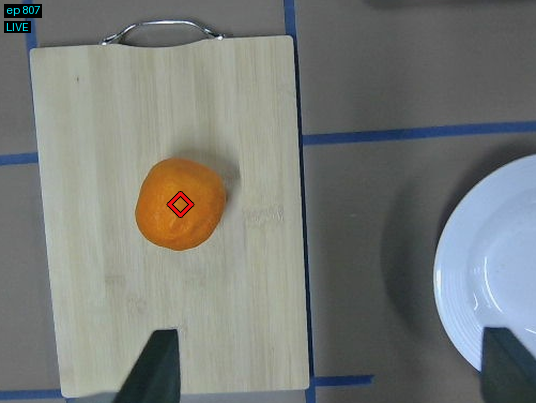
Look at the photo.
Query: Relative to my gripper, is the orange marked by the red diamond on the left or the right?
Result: left
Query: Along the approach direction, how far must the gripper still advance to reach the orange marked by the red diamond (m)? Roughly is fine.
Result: 0.23
